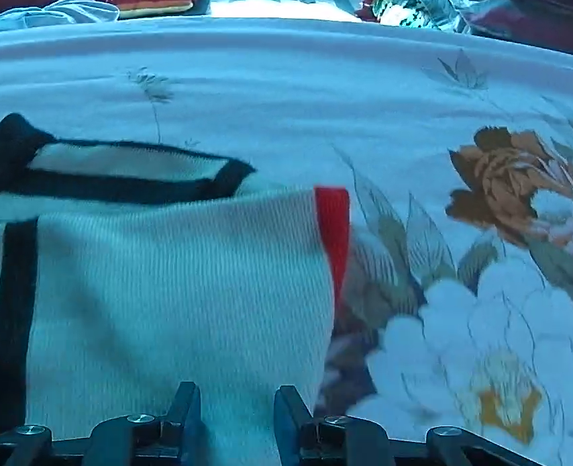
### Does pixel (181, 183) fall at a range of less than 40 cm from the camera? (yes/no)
Yes.

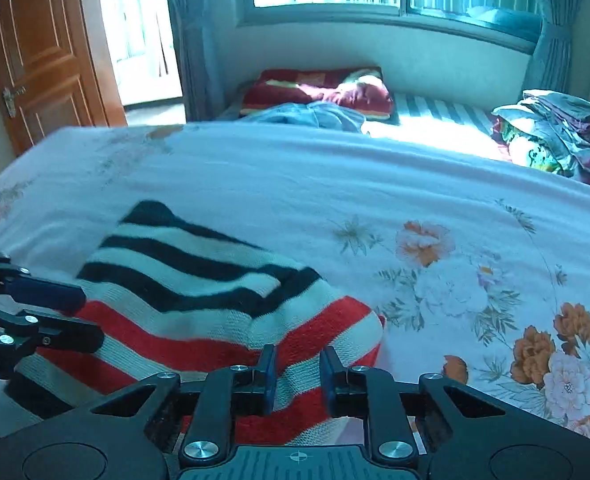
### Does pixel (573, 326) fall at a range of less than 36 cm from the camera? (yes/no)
Yes.

